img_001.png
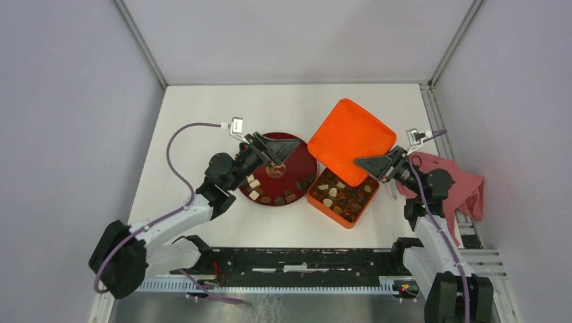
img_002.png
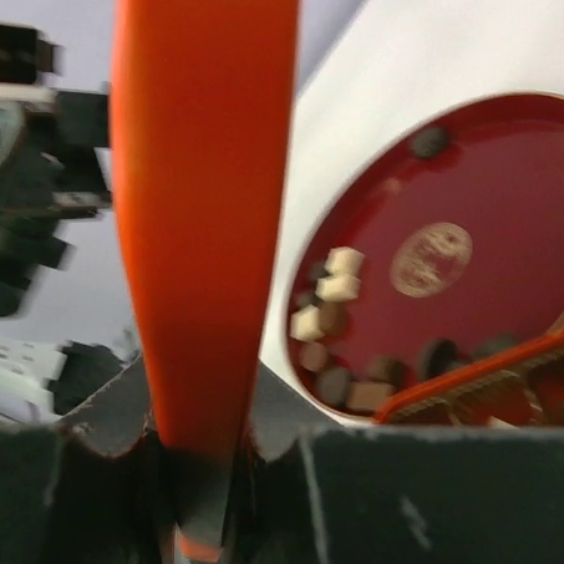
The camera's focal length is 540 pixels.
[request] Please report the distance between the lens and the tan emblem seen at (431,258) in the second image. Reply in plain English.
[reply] Depth: 44.6 cm.
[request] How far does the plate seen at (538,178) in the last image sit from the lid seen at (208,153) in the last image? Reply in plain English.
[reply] Around 43.2 cm.
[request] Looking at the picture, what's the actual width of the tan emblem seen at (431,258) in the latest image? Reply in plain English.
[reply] Just about 7.2 cm.
